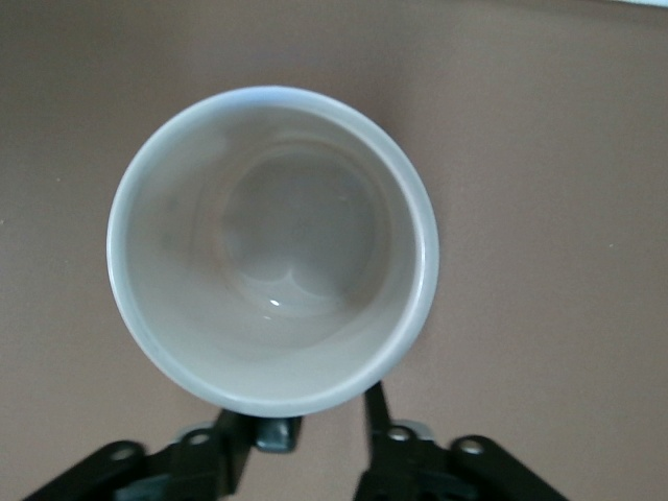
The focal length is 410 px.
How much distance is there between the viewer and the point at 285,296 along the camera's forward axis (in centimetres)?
20.1

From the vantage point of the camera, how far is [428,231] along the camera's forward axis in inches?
4.56

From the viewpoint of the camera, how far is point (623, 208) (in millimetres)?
195

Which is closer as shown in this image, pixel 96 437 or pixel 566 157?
pixel 566 157

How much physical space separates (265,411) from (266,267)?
94 mm

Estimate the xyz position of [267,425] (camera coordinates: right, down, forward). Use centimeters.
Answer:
(-2.4, 5.9, 13.8)

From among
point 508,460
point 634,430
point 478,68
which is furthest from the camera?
point 634,430

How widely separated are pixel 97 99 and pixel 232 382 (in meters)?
0.157

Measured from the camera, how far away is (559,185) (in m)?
0.194

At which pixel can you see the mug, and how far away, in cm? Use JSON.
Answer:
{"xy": [271, 252], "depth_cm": 19.9}

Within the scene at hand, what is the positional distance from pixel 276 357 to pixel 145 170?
0.245 feet

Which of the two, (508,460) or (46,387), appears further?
(46,387)

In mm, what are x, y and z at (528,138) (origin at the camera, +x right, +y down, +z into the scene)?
(92, -54, 191)

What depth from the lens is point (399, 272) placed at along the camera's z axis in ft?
0.487

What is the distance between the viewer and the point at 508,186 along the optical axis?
0.194 metres

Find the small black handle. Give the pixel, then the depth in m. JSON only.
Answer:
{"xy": [273, 430], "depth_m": 0.138}

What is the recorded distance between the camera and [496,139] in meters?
0.192

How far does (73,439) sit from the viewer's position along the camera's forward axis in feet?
0.702
